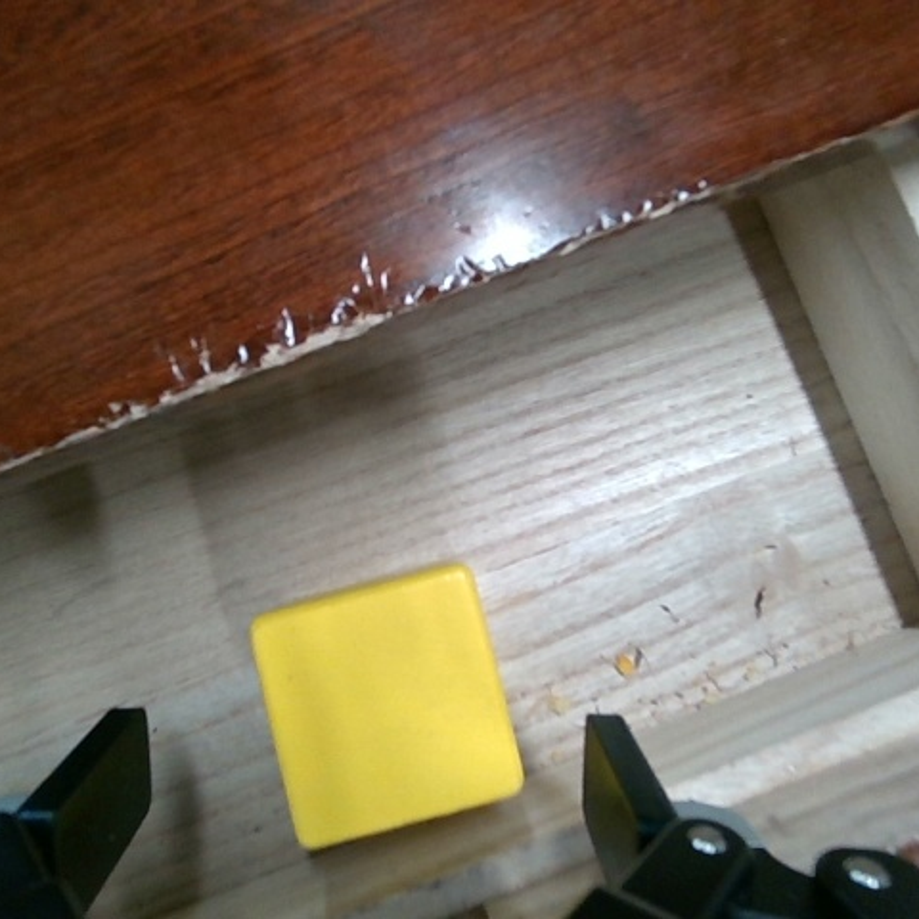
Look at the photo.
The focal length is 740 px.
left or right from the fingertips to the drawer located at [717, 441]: right
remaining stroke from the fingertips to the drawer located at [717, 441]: 5 cm
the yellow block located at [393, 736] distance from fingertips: 1 cm
